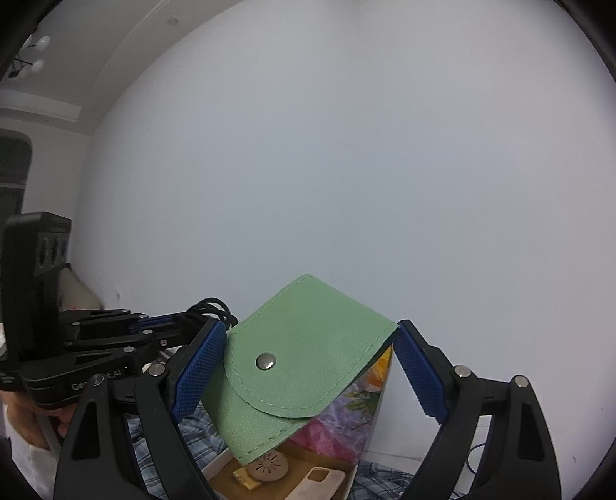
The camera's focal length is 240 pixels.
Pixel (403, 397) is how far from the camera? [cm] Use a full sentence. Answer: Looking through the camera, pixel (403, 397) is about 38.7 centimetres away.
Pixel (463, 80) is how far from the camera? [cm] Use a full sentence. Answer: Looking through the camera, pixel (463, 80) is about 22.2 centimetres away.
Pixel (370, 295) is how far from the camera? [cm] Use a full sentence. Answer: Looking through the camera, pixel (370, 295) is about 38.4 centimetres away.
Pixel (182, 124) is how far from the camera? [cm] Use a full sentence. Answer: Looking through the camera, pixel (182, 124) is about 66.7 centimetres away.
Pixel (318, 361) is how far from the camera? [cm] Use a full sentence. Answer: Looking through the camera, pixel (318, 361) is about 9.7 centimetres away.
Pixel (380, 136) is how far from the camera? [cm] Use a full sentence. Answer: Looking through the camera, pixel (380, 136) is about 31.4 centimetres away.
